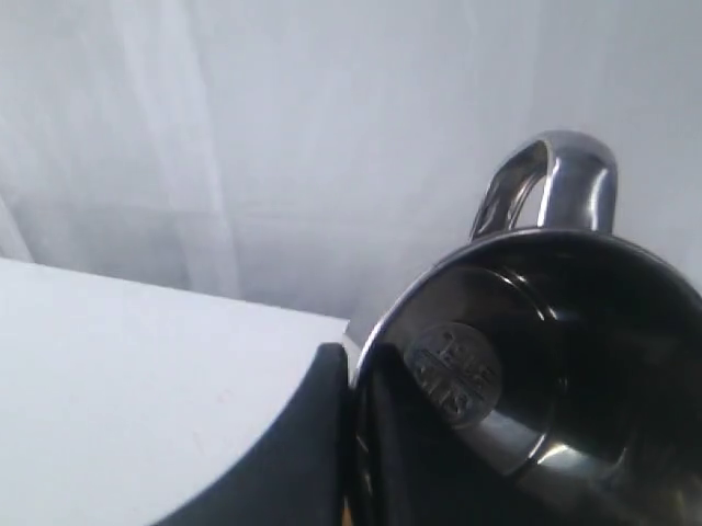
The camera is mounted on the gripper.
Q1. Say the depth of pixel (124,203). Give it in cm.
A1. 56 centimeters

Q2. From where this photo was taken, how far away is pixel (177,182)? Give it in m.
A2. 0.54 meters

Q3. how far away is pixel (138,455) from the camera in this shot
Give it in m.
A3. 0.41 meters

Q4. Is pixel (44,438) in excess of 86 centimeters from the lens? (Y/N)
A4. N

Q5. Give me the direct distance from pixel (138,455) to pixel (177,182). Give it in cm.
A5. 25 centimeters

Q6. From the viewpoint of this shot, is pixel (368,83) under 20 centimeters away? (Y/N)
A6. N

